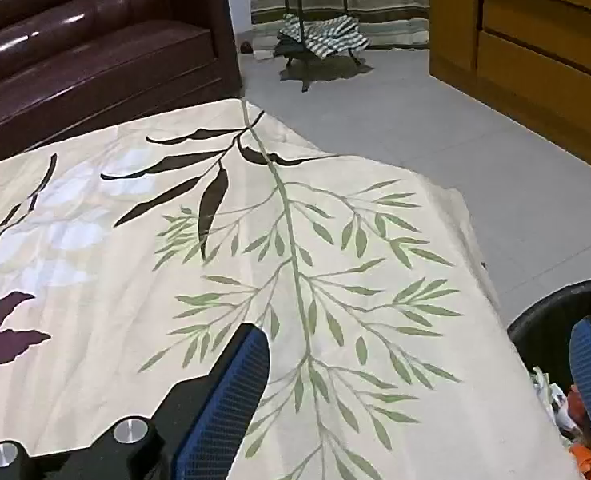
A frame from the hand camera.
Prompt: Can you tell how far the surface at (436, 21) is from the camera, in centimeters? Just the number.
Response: 171.7

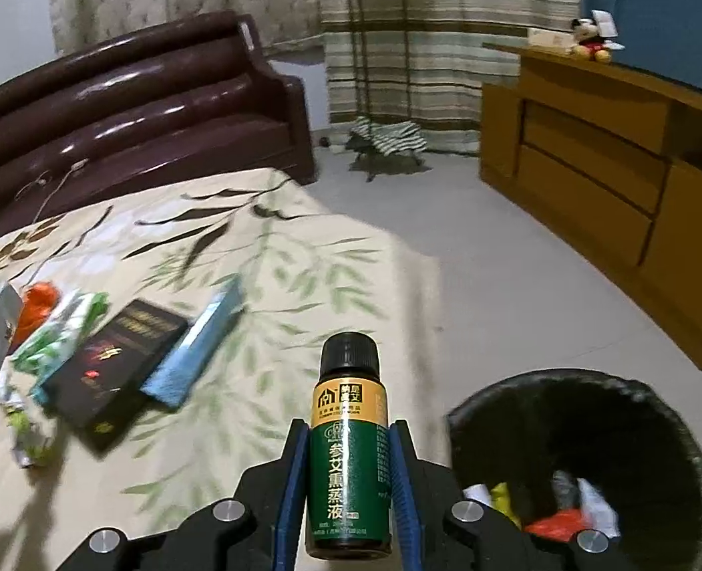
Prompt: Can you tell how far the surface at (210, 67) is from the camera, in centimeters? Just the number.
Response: 192.3

